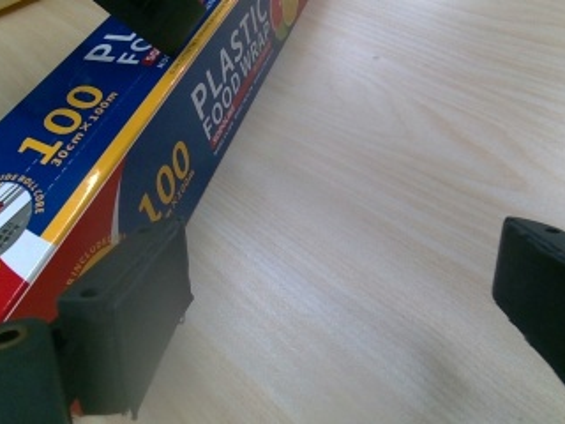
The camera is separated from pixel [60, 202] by 11.7 cm.
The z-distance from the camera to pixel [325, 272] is 14.8 cm.
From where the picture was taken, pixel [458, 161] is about 17.1 cm away.
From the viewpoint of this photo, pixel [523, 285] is 8.4 cm away.
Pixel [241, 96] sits 19.6 cm from the camera.
